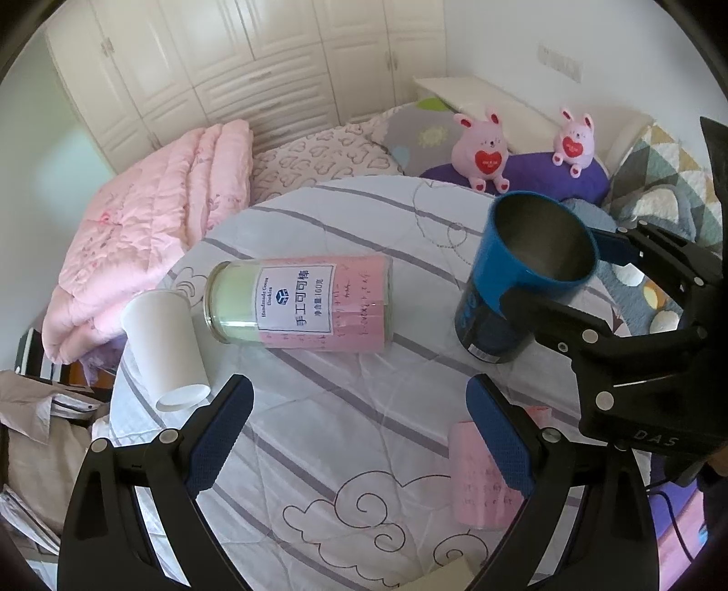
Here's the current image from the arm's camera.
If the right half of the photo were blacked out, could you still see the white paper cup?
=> Yes.
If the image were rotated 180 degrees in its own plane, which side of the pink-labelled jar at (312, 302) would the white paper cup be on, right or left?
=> Right.
